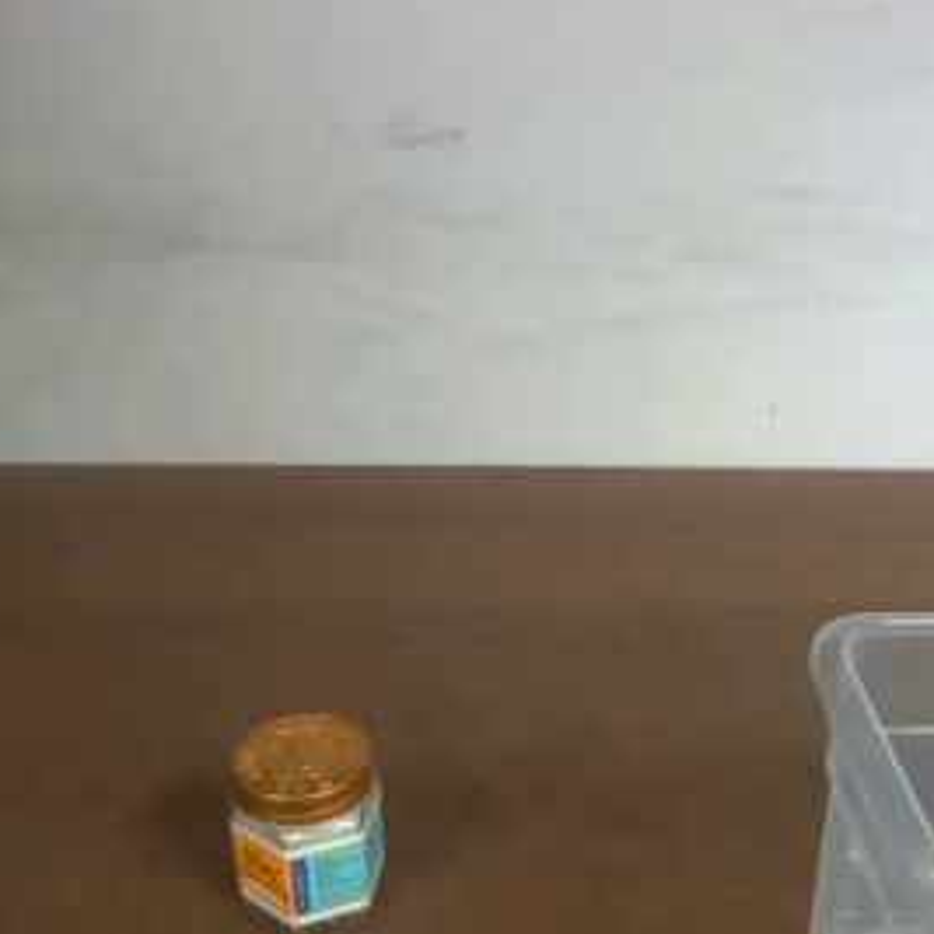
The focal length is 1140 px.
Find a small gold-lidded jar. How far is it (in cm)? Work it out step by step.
Pixel: (309, 792)
Endpoints: (307, 715), (307, 925)
Apparent size = 925 - 715 = 210 px
Real size ≈ 6.1 cm
Distance from the camera = focal length * real size / apparent size = 1140 * 6.1 / 210 = 33.1 cm
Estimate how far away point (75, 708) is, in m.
0.431
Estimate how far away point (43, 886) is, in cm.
35.0
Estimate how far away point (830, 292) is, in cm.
59.5
